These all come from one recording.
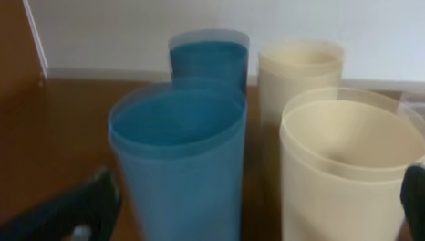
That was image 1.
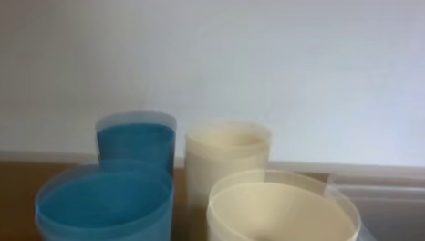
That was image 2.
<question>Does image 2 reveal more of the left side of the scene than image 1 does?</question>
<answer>No.</answer>
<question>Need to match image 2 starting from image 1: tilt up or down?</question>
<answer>Up.</answer>
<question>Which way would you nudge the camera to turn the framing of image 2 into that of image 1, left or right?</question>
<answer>Left.</answer>
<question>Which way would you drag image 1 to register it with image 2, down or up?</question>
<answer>Down.</answer>
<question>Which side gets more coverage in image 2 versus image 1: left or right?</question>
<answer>Right.</answer>
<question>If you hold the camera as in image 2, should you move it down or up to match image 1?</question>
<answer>Down.</answer>
